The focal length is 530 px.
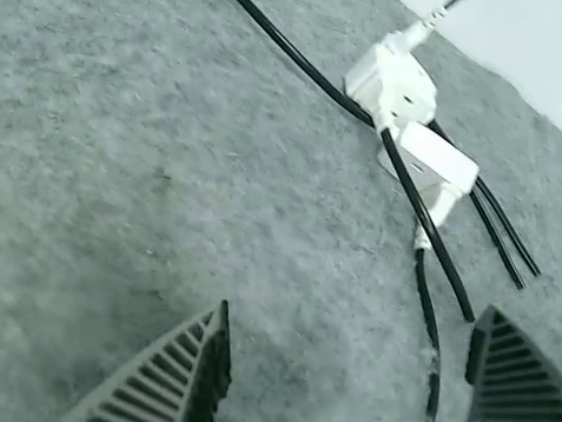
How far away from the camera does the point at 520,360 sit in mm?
100

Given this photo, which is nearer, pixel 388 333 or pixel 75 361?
pixel 75 361

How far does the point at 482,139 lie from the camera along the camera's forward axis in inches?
11.82

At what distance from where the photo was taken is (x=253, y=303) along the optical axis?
0.585 feet

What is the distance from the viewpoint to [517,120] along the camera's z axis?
335 millimetres

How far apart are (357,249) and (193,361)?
4.79 inches

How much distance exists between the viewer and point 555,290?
28.1 centimetres

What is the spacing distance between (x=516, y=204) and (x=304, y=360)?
0.175m

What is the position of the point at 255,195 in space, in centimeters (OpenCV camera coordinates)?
(-1.0, -0.6, 19.7)

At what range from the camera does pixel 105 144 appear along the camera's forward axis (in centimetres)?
17.3

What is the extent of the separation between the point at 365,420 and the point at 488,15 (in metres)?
0.306

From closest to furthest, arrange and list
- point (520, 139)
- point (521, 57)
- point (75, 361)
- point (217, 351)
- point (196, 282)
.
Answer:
point (217, 351)
point (75, 361)
point (196, 282)
point (520, 139)
point (521, 57)

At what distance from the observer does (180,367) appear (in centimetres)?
10.2

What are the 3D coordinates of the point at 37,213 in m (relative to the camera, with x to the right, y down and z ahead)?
(-0.070, 0.001, 0.153)

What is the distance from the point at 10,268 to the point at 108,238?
0.028 m

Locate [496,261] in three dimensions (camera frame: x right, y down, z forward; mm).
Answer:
(107, 25, 263)

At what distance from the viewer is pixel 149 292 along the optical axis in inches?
6.32

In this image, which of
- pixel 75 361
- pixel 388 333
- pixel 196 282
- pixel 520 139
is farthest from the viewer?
pixel 520 139

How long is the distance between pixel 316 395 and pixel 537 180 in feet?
0.708

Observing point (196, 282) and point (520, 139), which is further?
point (520, 139)

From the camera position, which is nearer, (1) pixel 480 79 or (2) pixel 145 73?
(2) pixel 145 73

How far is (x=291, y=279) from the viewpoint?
0.625 feet
